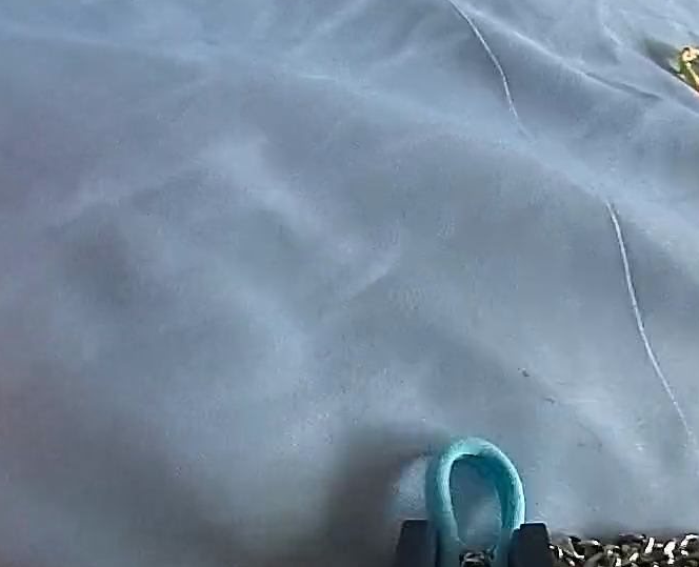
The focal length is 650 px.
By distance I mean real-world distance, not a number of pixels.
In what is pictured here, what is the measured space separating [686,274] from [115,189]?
149 millimetres

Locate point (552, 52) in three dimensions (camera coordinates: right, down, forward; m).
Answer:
(0.070, -0.087, 0.220)

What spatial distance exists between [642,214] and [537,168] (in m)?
0.032

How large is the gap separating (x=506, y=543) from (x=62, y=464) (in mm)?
90

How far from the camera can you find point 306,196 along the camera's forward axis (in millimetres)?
157

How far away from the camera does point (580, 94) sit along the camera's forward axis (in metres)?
0.200

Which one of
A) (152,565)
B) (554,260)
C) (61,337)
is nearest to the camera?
(152,565)

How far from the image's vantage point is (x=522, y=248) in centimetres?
15.7

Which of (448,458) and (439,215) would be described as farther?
(439,215)

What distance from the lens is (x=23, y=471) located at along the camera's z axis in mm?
117

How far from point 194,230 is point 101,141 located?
0.038 meters

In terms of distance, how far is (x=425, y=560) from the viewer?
0.101 meters

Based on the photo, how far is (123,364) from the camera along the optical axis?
0.436 ft

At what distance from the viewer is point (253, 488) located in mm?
121

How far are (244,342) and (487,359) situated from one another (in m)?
0.054

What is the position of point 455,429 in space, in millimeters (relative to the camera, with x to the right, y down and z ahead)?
(22, 31, 134)

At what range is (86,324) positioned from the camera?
137 mm

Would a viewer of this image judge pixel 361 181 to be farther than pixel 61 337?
Yes

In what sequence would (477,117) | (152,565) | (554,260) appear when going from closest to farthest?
(152,565) → (554,260) → (477,117)

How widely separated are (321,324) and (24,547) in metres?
0.079

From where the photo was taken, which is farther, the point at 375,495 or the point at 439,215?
the point at 439,215

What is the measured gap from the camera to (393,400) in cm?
13.6

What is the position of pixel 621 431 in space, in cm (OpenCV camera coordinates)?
(6.3, 3.4, 13.8)
